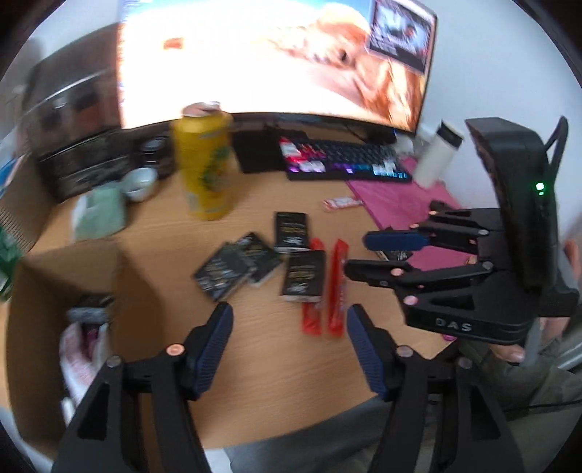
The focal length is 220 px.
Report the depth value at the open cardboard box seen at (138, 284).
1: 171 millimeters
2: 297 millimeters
1
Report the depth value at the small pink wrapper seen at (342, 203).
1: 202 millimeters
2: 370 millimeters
2
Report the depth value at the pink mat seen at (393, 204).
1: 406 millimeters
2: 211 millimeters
1
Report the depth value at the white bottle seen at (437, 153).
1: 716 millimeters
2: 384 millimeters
2
